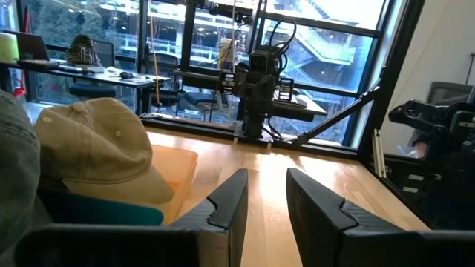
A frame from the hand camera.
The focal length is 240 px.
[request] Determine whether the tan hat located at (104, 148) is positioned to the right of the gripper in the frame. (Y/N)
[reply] N.
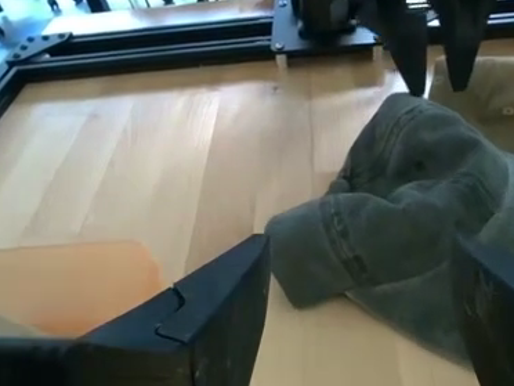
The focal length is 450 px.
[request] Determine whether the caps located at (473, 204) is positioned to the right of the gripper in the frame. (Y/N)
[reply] Y.
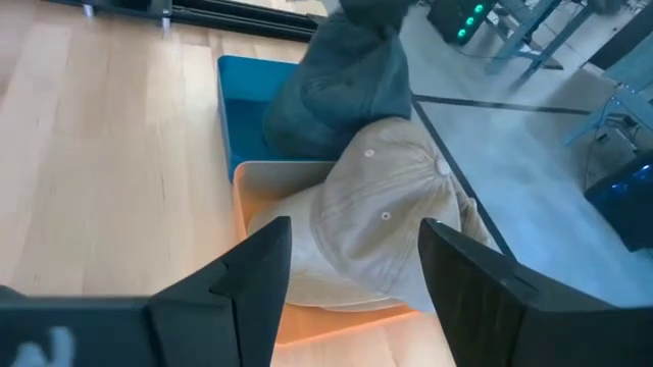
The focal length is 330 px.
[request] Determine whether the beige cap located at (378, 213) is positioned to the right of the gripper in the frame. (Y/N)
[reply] Y.
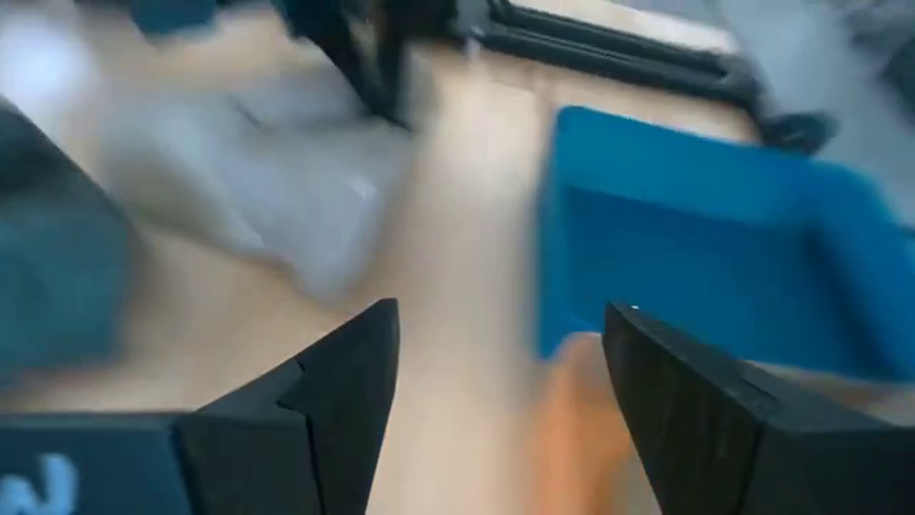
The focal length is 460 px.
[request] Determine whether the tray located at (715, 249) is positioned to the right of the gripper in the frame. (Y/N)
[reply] Y.
